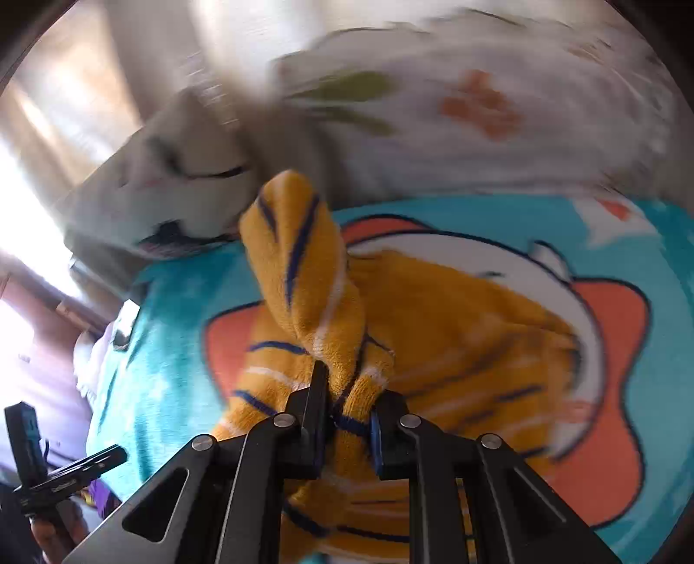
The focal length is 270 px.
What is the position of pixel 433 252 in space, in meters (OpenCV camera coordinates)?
(0.093, -0.047, 0.259)

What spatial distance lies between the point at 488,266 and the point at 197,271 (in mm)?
417

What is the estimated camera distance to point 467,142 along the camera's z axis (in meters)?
0.21

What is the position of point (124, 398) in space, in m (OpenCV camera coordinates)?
(-0.368, 0.169, 0.311)

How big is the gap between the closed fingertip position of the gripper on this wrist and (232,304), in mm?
242

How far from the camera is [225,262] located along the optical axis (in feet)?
1.23

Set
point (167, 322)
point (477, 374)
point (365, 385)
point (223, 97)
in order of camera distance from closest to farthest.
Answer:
1. point (365, 385)
2. point (477, 374)
3. point (223, 97)
4. point (167, 322)

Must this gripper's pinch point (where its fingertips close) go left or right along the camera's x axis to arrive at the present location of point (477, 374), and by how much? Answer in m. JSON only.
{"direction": "right", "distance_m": 0.082}

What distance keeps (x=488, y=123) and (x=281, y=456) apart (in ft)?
0.93

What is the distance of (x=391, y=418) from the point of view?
78 millimetres

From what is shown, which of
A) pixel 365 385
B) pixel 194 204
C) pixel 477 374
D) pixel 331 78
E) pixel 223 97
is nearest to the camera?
pixel 365 385

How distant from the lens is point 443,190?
28.2 centimetres

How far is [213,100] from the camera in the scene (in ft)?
0.70

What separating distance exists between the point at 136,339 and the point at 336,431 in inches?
18.64

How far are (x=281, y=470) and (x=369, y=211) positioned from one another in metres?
0.31

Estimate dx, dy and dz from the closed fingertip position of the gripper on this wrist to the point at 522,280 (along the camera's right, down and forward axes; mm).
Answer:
(167, -53, 80)

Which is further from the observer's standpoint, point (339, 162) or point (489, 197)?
point (339, 162)

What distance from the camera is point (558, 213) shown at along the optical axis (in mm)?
221

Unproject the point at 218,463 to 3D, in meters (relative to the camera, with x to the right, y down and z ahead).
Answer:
(-0.035, 0.047, 0.059)

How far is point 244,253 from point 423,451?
0.36m

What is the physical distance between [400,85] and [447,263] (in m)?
0.18

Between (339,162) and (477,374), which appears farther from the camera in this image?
(339,162)

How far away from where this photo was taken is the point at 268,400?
0.10m

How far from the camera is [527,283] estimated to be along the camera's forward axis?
0.20 metres

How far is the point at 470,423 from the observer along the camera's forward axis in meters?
0.14

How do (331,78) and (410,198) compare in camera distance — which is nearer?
(331,78)

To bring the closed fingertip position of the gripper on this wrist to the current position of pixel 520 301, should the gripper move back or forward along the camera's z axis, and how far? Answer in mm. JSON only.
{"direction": "forward", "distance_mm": 38}
